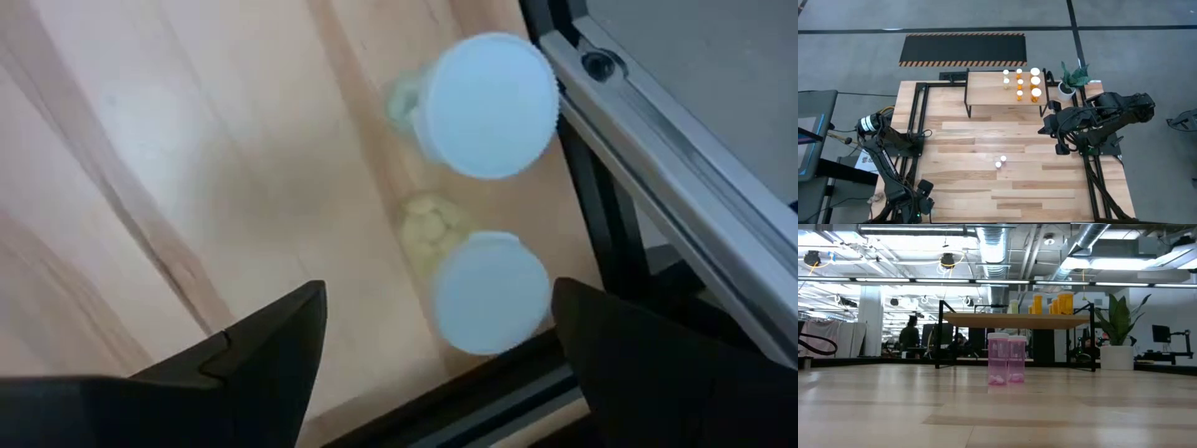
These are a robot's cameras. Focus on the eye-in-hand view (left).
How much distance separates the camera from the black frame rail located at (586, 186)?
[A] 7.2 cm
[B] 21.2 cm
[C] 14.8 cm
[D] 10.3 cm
C
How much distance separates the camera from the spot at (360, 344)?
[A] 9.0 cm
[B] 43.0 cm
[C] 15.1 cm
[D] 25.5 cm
C
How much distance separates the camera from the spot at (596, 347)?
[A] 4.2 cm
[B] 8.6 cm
B
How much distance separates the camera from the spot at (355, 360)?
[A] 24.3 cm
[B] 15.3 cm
B
